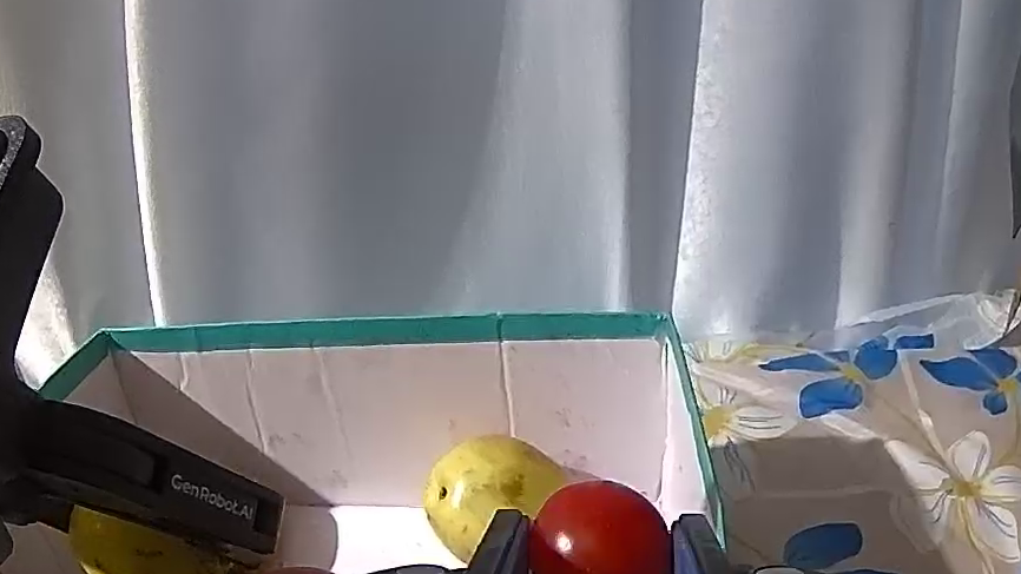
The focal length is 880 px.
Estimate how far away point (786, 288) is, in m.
0.58
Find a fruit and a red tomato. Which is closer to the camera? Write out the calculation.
Fruit: at (488, 475), depth ≈ 37.8 cm
Red tomato: at (599, 539), depth ≈ 12.8 cm
Compare the depths: 12.8 < 37.8
Closer: red tomato
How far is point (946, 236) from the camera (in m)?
0.58
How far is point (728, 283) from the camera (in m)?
0.58
